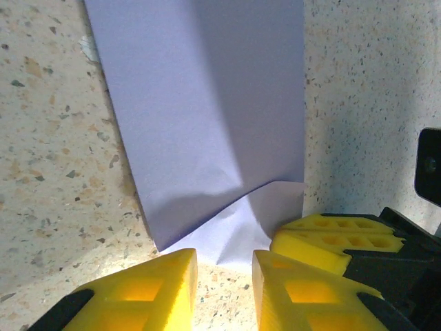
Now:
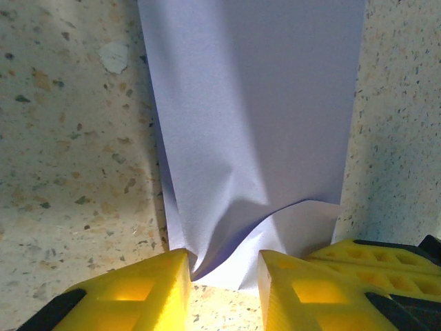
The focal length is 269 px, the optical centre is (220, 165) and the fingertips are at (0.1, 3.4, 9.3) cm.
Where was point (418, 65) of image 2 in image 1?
[362, 57]
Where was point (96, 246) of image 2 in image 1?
[86, 216]
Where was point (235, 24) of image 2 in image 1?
[195, 22]
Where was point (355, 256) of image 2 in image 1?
[321, 225]
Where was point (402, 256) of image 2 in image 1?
[361, 222]
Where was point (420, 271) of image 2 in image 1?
[375, 232]
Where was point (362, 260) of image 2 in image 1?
[327, 227]
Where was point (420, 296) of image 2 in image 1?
[374, 248]
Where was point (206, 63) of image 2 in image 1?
[172, 56]
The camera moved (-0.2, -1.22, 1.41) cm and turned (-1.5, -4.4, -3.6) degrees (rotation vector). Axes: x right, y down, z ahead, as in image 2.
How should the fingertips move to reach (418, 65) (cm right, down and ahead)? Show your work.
Match in image 1: (362, 57)
Lens distortion: small
Corrected for the turn = (362, 57) rotated by (1.5, 4.4, 3.6) degrees = (399, 54)
Parallax in x = 399 - 418 = -19 px
Pixels from centre = 399 - 220 = 179 px
Depth = (focal length * move right - pixels from centre * move ahead) / parallax = (269 * (-0.2) - 179 * 1.41) / (-19) = (-53.8 - 252.39) / (-19) = -306.19 / (-19) = 16.1 cm
Right of the camera: about 12.0 cm
Down from the camera: about -6.0 cm
From the fingertips = (right, down, depth) - fingertips = (12.0, -6.0, 16.1) - (0.1, 3.4, 9.3) = (11.9, -9.4, 6.8) cm
Between the fingers? no
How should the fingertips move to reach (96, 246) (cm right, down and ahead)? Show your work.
Match in image 1: (86, 216)
Lens distortion: small
Corrected for the turn = (86, 216) rotated by (1.5, 4.4, 3.6) degrees = (109, 200)
Parallax in y = 200 - 246 = -46 px
Pixels from centre = 200 - 165 = 35 px
Depth = (focal length * move down - pixels from centre * move ahead) / parallax = (269 * (-1.22) - 35 * 1.41) / (-46) = (-328.18 - 49.35) / (-46) = -377.53 / (-46) = 8.2 cm
Right of the camera = (x - centre x) * depth / focal length = (96 - 220) * 8.2 / 269 = -3.8 cm
Down from the camera = (y - centre y) * depth / focal length = (246 - 165) * 8.2 / 269 = 2.5 cm
From the fingertips = (right, down, depth) - fingertips = (-3.8, 2.5, 8.2) - (0.1, 3.4, 9.3) = (-3.9, -0.9, -1.1) cm
Between the fingers? maybe
